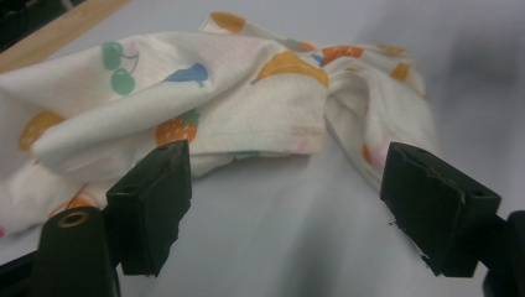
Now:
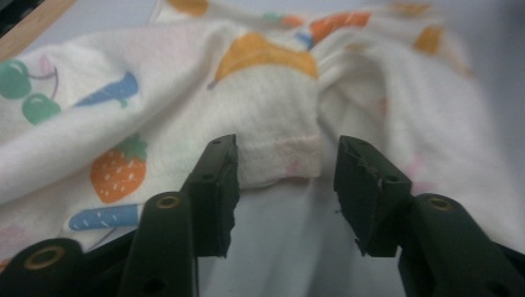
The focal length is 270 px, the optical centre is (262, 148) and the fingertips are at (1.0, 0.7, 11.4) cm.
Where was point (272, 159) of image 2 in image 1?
[289, 136]
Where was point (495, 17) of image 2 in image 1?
[446, 65]
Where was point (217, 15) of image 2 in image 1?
[250, 34]
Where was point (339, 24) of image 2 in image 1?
[342, 53]
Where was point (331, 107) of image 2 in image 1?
[331, 108]
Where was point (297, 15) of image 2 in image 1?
[310, 43]
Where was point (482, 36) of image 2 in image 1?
[436, 76]
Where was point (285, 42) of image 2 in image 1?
[307, 60]
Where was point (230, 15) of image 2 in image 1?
[261, 35]
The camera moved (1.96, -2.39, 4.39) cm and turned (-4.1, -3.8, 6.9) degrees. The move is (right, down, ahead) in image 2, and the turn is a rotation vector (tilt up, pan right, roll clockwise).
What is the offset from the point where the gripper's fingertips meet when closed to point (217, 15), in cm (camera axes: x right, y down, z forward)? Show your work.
Same point in image 1: (250, 34)
Lens distortion: small
Corrected for the turn = (250, 34) rotated by (4.1, 3.8, -6.9) degrees = (253, 12)
Disparity in x = 253 - 217 = 36 px
Pixels from centre = 253 - 262 = -9 px
Depth = (focal length × move right - pixels from centre × move ahead) / disparity = (270 × 1.96 - (-9) × 4.39) / 36 = (529.2 - (-39.51)) / 36 = 568.71 / 36 = 15.8 cm
Right of the camera = (x - centre x) × depth / focal length = (217 - 262) × 15.8 / 270 = -2.6 cm
Down from the camera = (y - centre y) × depth / focal length = (15 - 148) × 15.8 / 270 = -7.8 cm
From the fingertips = (right, down, depth) - fingertips = (-2.6, -7.8, 15.8) - (1.0, 0.7, 11.4) = (-3.6, -8.5, 4.4) cm
Between the fingers? no
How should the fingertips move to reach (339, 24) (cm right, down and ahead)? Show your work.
Same point in image 1: (342, 53)
Lens distortion: small, but the shift is too small to rely on once the turn is undone
Estimated depth ≈ 11.9 cm
Right of the camera = (x - centre x) × depth / focal length = (339 - 262) × 11.9 / 270 = 3.4 cm
Down from the camera = (y - centre y) × depth / focal length = (24 - 148) × 11.9 / 270 = -5.5 cm
From the fingertips = (right, down, depth) - fingertips = (3.4, -5.5, 11.9) - (1.0, 0.7, 11.4) = (2.4, -6.2, 0.5) cm
Between the fingers? no
